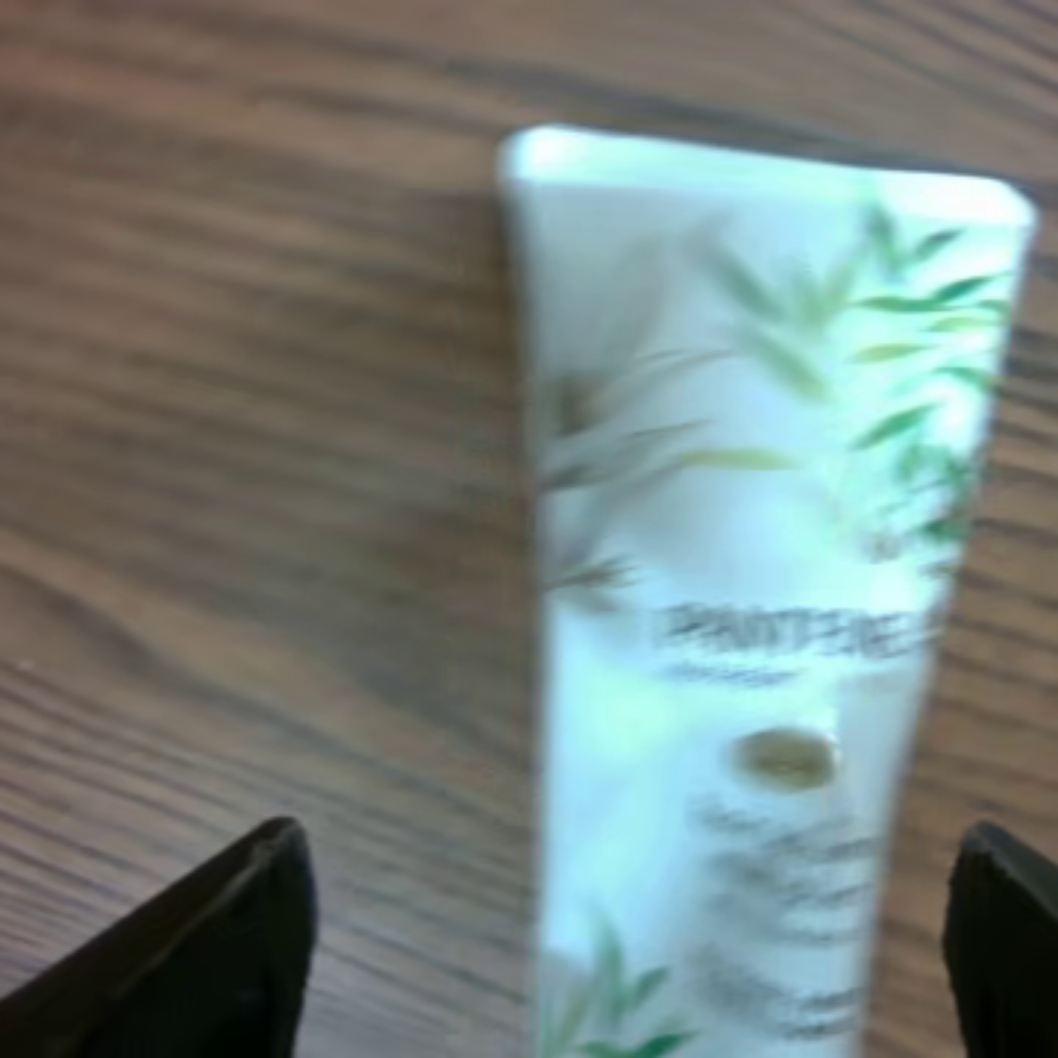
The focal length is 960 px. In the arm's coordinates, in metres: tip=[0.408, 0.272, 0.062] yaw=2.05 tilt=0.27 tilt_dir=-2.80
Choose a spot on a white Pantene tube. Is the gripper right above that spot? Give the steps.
White Pantene tube: pixel (768, 295)
Going straight down, the gripper lands at: (613, 686)
Error right in the picture ~ 0.023 m
Error up in the picture ~ 0.061 m
Picture right, in the arm's axes = (cos(yaw), sin(yaw)) = (cos(2.05), sin(2.05)) = (-0.461, 0.887)
Picture up, in the arm's axes = (-sin(yaw), cos(yaw)) = (-0.887, -0.461)
Move = error right * picture right + error up * picture up = 0.023 * (-0.461, 0.887) + 0.061 * (-0.887, -0.461) = (-0.065, -0.008) m
New position = tip + move = (0.408, 0.272) + (-0.065, -0.008) = (0.343, 0.264) m
Length of the move = sqrt((-0.065)**2 + (-0.008)**2) = 0.065 m
Lined up (within 0.02 m)? 0.065 >= 0.02, so no
